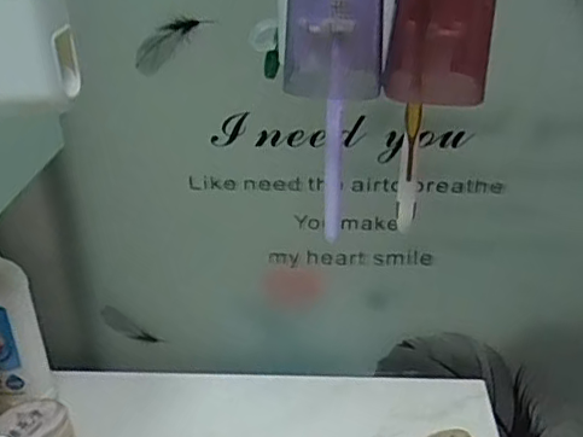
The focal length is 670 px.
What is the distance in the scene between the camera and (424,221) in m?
0.635

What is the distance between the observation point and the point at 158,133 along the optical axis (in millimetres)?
617

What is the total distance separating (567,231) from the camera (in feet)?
2.176

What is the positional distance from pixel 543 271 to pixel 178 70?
40.7 centimetres

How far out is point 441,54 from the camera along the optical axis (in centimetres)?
47.4

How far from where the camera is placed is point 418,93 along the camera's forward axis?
1.628 feet

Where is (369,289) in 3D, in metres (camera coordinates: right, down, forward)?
(0.080, 0.072, 0.683)

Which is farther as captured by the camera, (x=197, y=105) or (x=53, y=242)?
(x=53, y=242)

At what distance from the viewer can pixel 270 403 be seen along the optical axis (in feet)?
2.193

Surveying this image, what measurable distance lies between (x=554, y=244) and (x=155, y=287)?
16.35 inches

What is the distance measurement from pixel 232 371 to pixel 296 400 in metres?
0.091

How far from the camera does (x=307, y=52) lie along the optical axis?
47.9cm

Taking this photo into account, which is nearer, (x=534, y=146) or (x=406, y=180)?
(x=406, y=180)

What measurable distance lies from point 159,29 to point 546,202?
39.5 cm

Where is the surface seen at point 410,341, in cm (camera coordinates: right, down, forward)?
(12.7, 13.0, 71.1)

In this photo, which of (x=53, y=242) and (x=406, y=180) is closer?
(x=406, y=180)

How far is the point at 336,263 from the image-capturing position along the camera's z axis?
2.192 feet

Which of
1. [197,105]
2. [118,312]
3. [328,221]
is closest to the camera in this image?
[328,221]

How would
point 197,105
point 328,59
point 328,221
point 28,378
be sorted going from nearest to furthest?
point 328,59
point 328,221
point 197,105
point 28,378

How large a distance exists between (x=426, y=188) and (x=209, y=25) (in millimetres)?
242

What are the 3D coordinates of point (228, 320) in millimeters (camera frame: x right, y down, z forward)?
(-68, 110, 729)

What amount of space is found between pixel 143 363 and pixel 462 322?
0.350 metres

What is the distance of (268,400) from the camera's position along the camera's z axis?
0.673 metres
